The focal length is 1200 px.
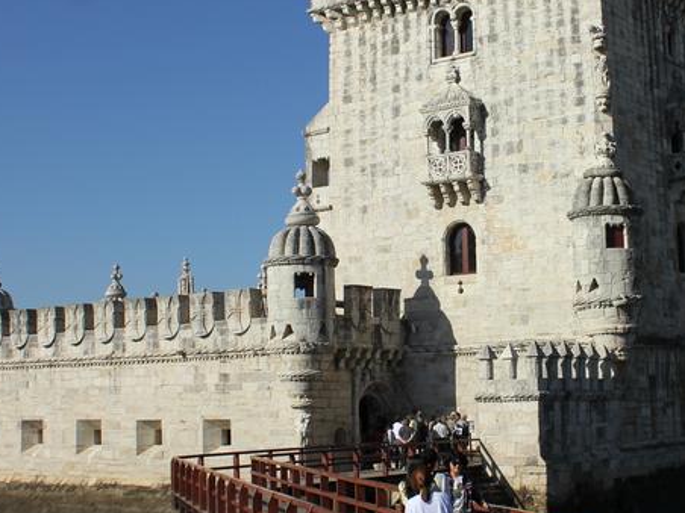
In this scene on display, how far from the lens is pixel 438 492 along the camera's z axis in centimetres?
1419

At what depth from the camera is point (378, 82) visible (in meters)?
35.0

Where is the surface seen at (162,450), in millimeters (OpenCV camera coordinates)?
(-4835, 5231, 33247)

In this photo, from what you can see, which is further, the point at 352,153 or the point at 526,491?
the point at 352,153

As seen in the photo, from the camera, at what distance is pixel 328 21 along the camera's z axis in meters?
36.0

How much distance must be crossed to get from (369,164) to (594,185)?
763cm

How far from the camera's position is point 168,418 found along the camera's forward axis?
1303 inches

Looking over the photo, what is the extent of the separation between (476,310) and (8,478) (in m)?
14.9

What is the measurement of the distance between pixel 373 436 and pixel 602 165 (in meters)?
9.42

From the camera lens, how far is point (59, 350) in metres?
35.7

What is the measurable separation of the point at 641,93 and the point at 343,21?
913 centimetres

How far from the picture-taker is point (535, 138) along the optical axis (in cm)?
3182

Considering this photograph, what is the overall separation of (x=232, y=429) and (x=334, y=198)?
25.1 feet

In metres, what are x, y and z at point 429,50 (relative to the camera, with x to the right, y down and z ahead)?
(2.50, -5.90, 34.13)

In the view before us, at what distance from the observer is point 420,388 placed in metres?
33.2

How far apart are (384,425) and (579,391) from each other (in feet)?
21.3

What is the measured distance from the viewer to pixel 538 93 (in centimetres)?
3178

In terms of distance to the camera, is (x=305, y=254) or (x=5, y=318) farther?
(x=5, y=318)

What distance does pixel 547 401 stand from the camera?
90.3 feet

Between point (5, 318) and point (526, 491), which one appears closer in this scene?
point (526, 491)

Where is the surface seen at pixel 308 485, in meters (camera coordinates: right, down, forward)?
(-0.65, 4.44, 23.76)
